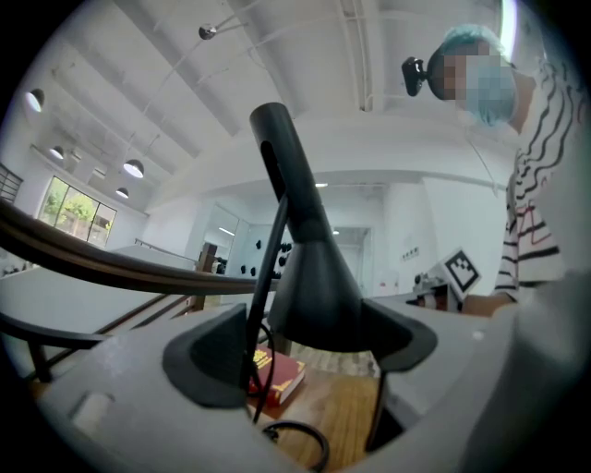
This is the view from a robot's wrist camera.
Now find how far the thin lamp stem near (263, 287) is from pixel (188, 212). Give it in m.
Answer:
The distance separating pixel (188, 212) and the thin lamp stem near (263, 287) is roughly 3.79 m.
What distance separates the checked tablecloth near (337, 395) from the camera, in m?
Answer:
This image doesn't seem to have a checked tablecloth in it.
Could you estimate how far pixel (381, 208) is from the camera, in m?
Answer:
In this image, the depth of pixel (381, 208) is roughly 3.24 m.
